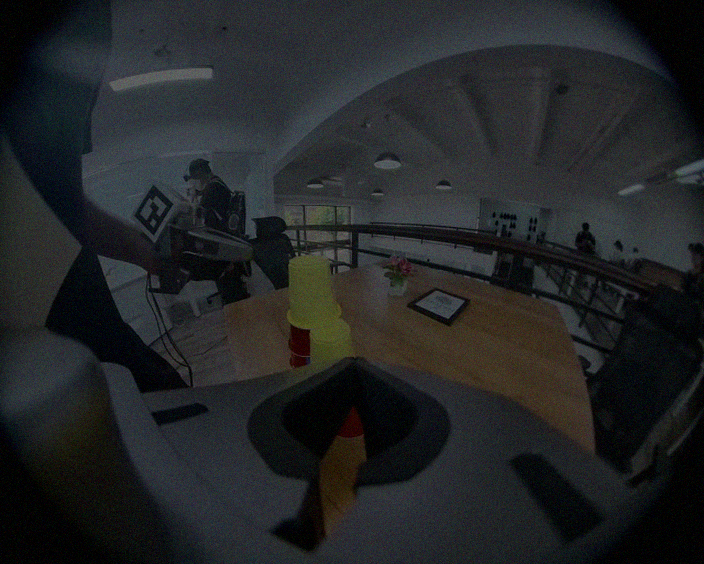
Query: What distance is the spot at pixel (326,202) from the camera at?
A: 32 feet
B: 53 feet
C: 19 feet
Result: C
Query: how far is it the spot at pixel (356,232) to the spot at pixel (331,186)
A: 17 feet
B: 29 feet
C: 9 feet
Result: A
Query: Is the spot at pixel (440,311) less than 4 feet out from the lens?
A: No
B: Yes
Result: B
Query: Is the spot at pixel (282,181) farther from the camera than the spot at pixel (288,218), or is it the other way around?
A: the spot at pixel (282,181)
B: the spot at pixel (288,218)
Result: B
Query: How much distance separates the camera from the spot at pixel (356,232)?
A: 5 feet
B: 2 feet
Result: A
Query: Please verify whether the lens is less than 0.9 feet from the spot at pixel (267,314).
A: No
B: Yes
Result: A
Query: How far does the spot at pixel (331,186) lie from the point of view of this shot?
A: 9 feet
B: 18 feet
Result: B
